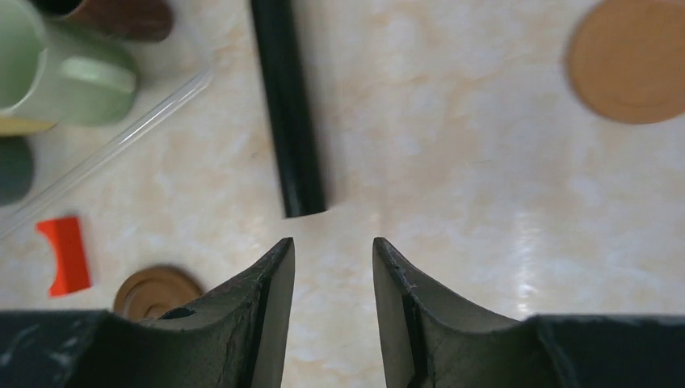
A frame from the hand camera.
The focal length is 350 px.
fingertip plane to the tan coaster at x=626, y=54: 14.1 cm.
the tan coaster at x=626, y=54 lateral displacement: Right: 19.4 cm.
